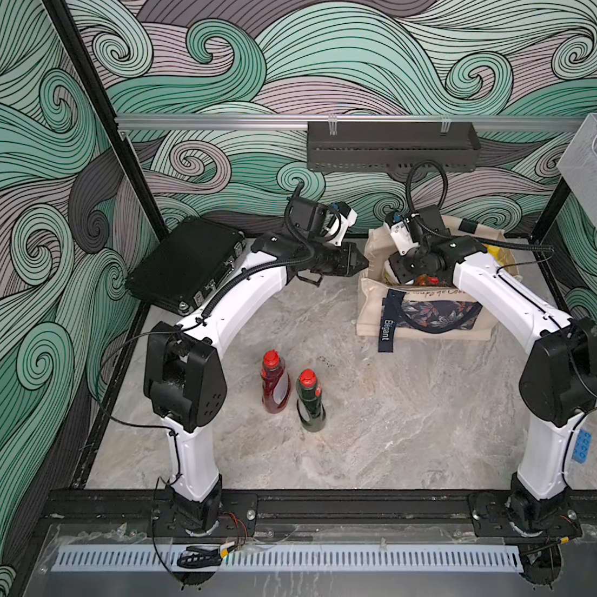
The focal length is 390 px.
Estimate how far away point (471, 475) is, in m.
0.803
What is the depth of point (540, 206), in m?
1.199
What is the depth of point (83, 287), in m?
0.895
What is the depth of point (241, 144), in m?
1.051
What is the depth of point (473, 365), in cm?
95.8
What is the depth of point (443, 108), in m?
0.965
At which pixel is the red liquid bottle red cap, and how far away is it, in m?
(276, 387), 0.795 m
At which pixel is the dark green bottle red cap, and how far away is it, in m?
(311, 411), 0.764 m
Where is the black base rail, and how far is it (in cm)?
(76, 514), 76.3 cm
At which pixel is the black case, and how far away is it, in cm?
(177, 259), 119.9 cm
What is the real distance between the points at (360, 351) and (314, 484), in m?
0.317
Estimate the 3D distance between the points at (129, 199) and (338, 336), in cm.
68.7
